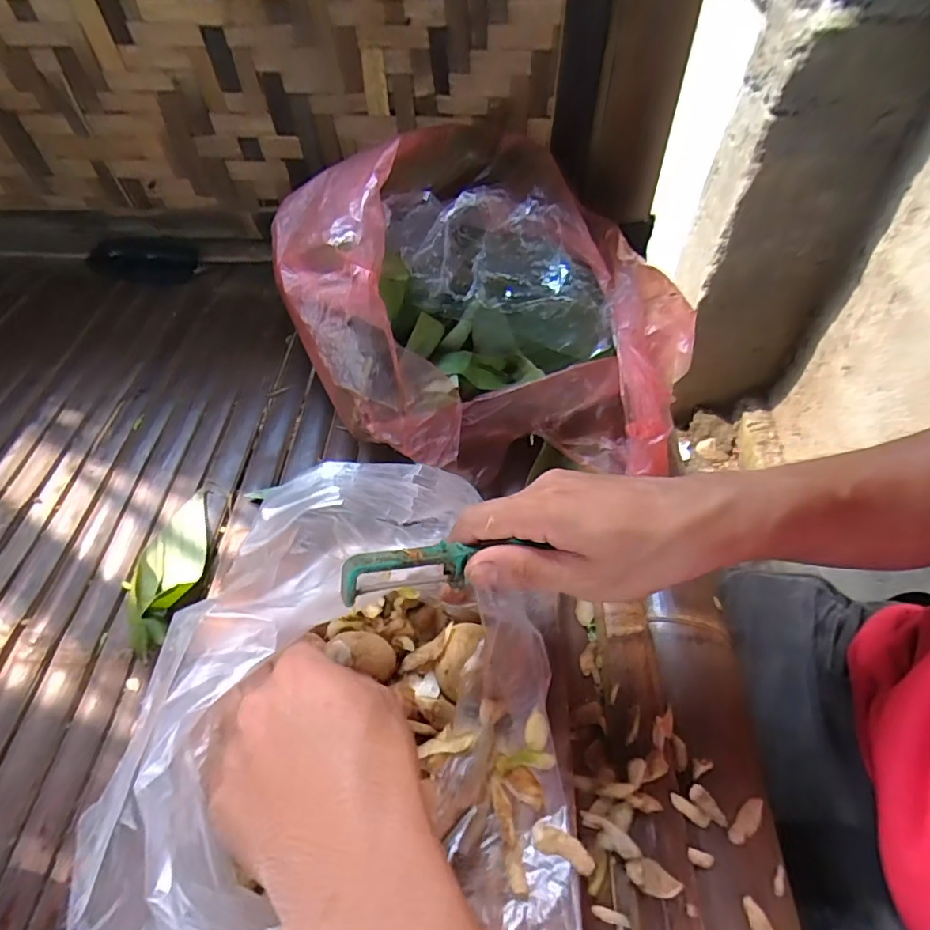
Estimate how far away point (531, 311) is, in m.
0.366
